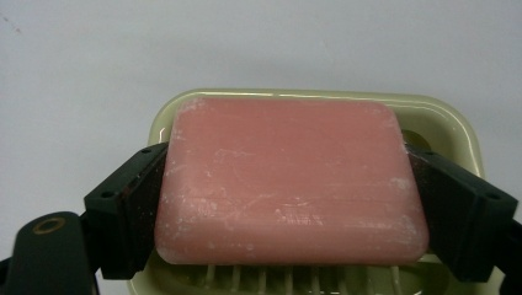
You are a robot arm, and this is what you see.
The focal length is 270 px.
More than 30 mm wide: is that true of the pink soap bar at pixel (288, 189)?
Yep.

